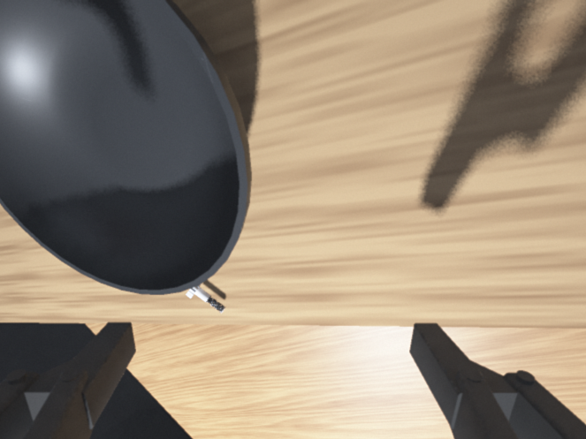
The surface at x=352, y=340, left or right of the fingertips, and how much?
Approximately 4 cm right.
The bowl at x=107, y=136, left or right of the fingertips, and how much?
Approximately 8 cm left.
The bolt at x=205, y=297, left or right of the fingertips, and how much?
Approximately 4 cm left.
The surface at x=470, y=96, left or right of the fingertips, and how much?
Approximately 7 cm right.
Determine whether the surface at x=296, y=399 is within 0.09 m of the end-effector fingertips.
no
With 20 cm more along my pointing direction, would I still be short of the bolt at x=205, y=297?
no
